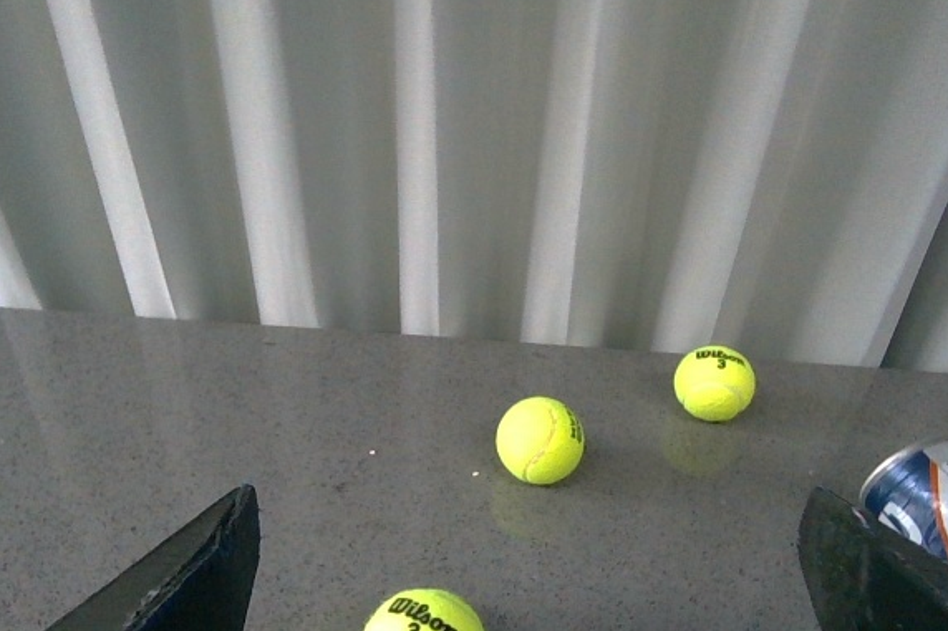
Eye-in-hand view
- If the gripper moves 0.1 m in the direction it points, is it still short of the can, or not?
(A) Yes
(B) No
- A
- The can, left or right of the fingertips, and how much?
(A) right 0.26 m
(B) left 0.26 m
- A
